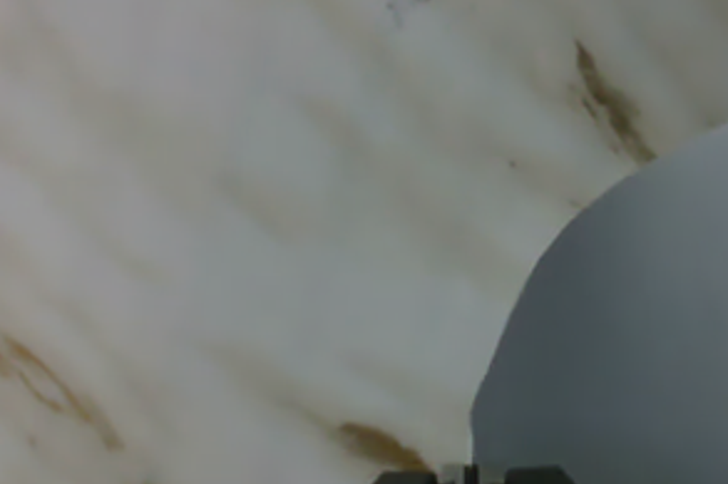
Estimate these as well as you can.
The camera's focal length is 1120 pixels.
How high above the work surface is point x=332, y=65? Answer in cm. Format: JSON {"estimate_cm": 0.0}
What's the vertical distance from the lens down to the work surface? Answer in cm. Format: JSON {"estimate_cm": 37.9}
